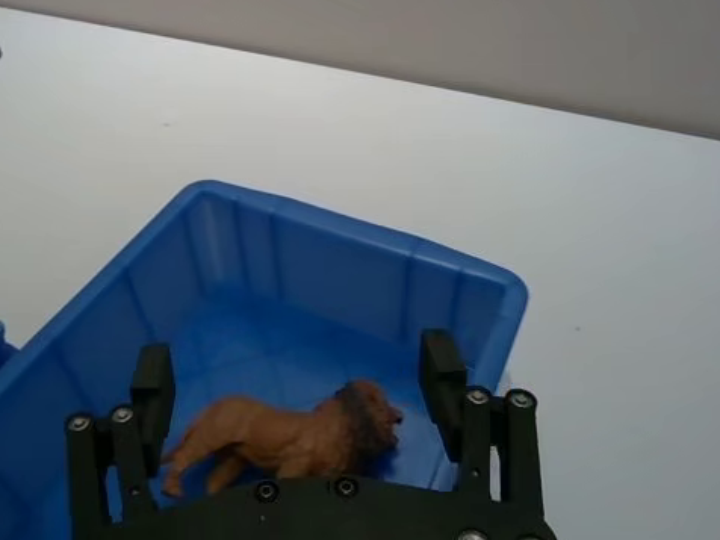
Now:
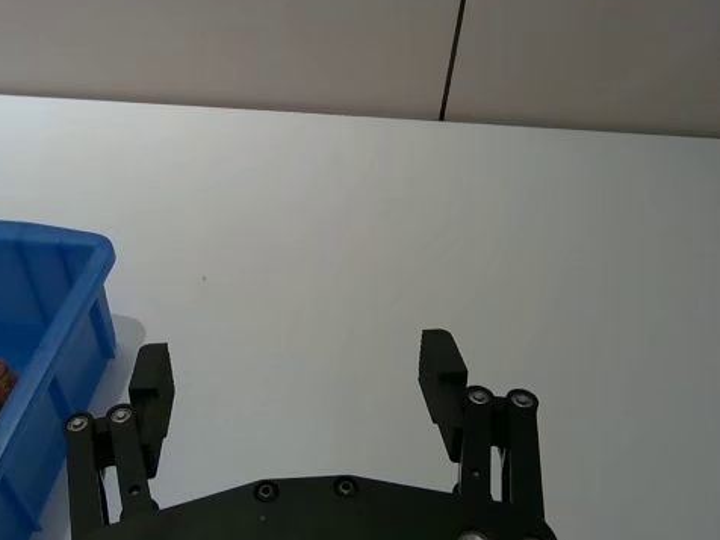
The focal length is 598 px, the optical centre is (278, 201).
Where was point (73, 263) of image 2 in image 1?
[465, 293]
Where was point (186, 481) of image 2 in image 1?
out of view
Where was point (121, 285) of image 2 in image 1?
hidden
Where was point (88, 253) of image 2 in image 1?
[497, 291]
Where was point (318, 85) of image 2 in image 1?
[719, 97]
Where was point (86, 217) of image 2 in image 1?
[431, 219]
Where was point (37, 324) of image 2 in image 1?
[393, 340]
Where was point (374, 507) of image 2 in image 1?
on the gripper
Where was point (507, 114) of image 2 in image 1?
out of view
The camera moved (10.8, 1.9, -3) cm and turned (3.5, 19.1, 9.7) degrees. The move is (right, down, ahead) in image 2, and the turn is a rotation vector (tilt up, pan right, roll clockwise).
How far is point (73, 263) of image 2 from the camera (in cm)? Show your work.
In image 1: (465, 293)
Lens distortion: small
With the camera's turn undone = (465, 293) rotated by (-3.5, -19.1, -9.7) degrees = (277, 310)
Disparity in x = 277 - 73 = 204 px
Pixels from centre = 277 - 278 = -1 px
Depth = (focal length * move right - pixels from centre * move ahead) / disparity = (598 * 10.8 - (-1) * (-3)) / 204 = (6458.4 - 3) / 204 = 6455.4 / 204 = 31.6 cm
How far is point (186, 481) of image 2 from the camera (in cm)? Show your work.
In image 1: out of view, so can't triangulate
Depth ~ 28.5 cm
